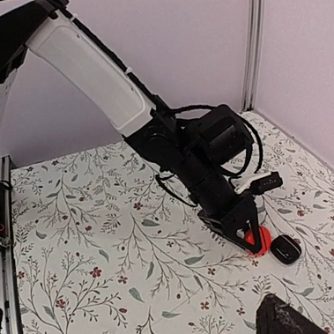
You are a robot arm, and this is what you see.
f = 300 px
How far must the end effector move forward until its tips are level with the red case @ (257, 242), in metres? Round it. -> 0.28 m
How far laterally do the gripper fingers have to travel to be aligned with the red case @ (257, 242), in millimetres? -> 209 mm right
